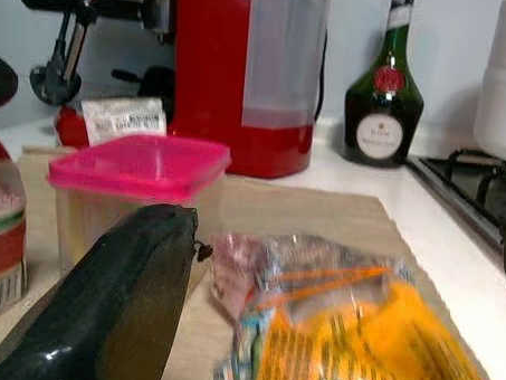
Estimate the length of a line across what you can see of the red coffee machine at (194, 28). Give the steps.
Real size ≈ 23.2 cm
Edge pixels: (77, 10), (321, 48)
Apparent size = √((321 - 77)² + (48 - 10)²) = 247 px
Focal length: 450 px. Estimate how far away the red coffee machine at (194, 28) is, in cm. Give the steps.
Depth = focal length · real size / apparent size = 450 · 23.2 / 247 = 42.3 cm
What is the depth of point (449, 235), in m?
0.368
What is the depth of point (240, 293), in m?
0.188
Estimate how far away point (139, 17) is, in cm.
47.9
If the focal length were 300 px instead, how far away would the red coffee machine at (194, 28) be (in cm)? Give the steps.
Depth = focal length · real size / apparent size = 300 · 23.2 / 247 = 28.2 cm
